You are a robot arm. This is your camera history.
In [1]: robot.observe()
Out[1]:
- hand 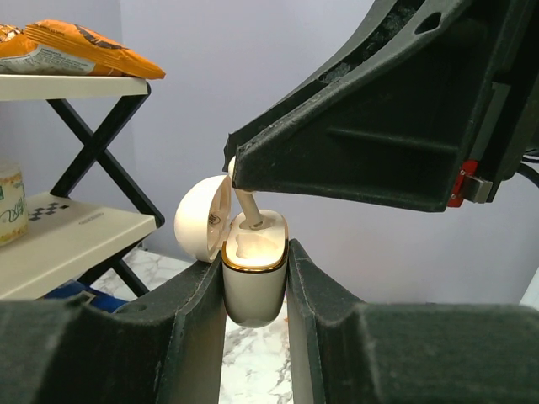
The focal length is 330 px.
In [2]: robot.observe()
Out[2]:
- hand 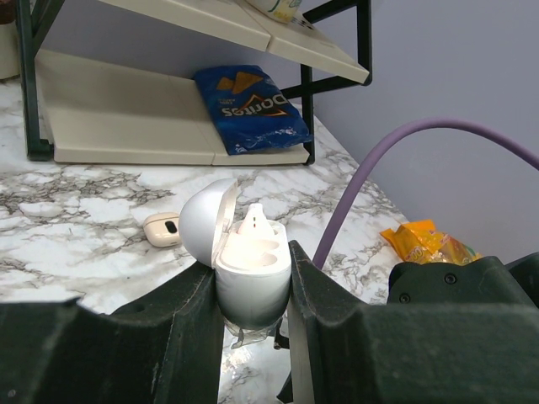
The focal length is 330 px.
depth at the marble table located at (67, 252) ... 34.9 centimeters
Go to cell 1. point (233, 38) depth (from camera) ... 66.0 centimeters
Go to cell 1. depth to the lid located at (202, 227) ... 10.2 centimeters
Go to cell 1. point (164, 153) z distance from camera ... 80.0 centimeters
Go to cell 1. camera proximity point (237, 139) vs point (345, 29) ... point (237, 139)
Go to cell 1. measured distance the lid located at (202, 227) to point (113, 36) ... 80.0 centimeters
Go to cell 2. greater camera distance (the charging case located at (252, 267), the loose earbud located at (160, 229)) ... the loose earbud
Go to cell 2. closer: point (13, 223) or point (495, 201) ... point (13, 223)
